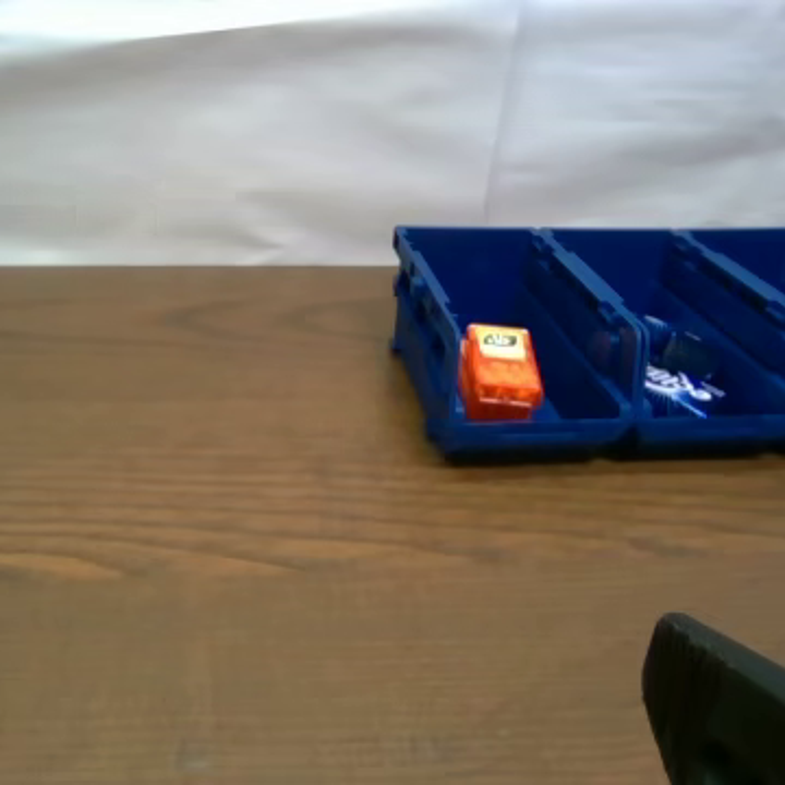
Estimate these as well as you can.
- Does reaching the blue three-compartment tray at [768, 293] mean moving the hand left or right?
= right
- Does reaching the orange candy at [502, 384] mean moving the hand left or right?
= right
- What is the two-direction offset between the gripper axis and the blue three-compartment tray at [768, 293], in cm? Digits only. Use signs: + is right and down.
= 24.7, 5.1
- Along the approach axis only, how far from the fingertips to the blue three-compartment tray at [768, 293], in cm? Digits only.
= 32.3
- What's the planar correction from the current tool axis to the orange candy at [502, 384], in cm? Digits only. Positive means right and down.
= 9.6, 9.1
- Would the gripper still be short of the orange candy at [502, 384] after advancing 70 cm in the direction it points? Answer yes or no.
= No
